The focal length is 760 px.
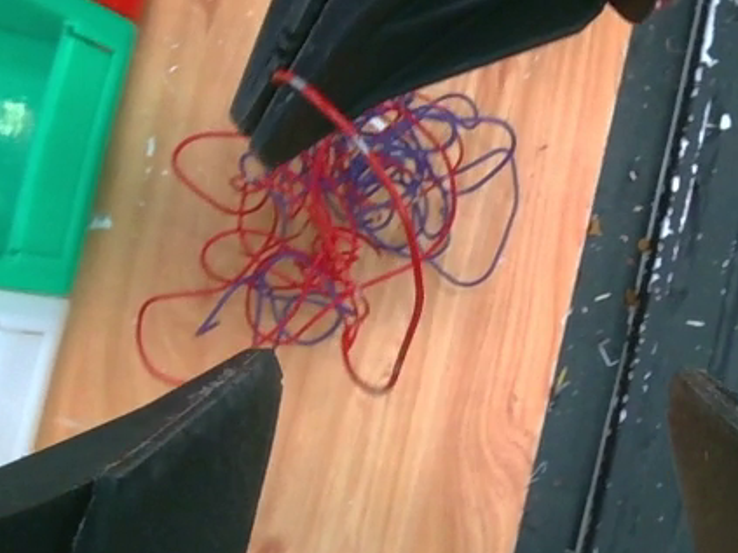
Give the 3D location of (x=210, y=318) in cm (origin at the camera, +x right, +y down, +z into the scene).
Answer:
(-7.2, 2.0, 36.4)

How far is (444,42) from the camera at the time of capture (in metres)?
0.156

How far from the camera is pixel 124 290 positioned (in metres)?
0.365

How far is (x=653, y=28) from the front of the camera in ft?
1.217

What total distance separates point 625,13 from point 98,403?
29.6 cm

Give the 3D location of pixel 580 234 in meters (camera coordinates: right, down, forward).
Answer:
(0.105, -0.021, 0.366)

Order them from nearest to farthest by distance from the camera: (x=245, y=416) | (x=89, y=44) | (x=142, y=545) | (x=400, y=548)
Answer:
(x=142, y=545)
(x=245, y=416)
(x=89, y=44)
(x=400, y=548)

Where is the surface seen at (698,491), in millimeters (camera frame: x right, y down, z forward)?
(57, 37, 123)

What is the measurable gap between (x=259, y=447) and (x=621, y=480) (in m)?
0.272

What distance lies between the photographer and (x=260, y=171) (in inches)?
14.39

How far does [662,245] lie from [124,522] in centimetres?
33.0

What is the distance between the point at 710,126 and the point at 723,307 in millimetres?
94

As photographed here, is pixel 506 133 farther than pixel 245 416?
Yes

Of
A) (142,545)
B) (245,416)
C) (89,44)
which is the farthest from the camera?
(89,44)

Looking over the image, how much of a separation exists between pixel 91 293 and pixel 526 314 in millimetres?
203

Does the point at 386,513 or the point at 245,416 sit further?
the point at 386,513

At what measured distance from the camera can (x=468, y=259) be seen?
365mm

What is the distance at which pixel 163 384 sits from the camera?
36.4 cm

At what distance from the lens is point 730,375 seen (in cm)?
36.2

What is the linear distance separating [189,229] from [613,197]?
0.208m

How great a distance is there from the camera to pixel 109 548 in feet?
0.295

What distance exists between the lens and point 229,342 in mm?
364
